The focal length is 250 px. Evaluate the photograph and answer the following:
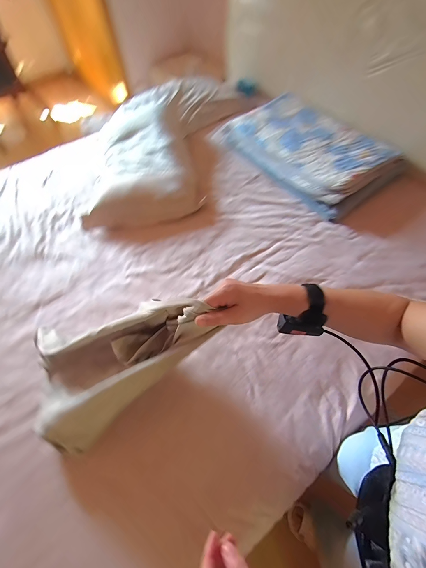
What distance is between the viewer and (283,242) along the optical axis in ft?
3.239

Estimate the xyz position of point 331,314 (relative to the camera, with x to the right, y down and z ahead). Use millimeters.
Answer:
(171, 44, 368)

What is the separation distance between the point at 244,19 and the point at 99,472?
6.649ft

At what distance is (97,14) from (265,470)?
98.06 inches

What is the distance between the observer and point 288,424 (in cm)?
68.7

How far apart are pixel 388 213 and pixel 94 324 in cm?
120.3

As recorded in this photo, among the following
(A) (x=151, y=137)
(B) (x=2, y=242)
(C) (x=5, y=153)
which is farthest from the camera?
(C) (x=5, y=153)

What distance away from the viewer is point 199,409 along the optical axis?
2.390 feet

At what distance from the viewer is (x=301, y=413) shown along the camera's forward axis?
70.6cm

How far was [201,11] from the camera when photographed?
1419mm

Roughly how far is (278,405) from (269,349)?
0.509ft

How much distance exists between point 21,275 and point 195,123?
1.127 meters

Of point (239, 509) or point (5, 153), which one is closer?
point (239, 509)

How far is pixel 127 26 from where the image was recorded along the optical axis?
1595 millimetres

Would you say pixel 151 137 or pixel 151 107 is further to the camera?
pixel 151 107

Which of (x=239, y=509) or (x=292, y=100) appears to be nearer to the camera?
(x=239, y=509)

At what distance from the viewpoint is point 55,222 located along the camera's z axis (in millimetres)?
1061

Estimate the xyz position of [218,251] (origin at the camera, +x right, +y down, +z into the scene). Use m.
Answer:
(0.021, -0.124, 0.966)

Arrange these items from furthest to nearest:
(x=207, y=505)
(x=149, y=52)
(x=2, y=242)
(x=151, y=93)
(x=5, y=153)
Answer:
(x=5, y=153) → (x=149, y=52) → (x=151, y=93) → (x=2, y=242) → (x=207, y=505)

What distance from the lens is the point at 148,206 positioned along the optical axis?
3.460ft

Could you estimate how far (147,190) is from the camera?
1021 mm

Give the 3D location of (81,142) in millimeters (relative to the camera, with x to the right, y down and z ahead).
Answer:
(-667, -717, 1288)

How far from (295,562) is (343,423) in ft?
1.971
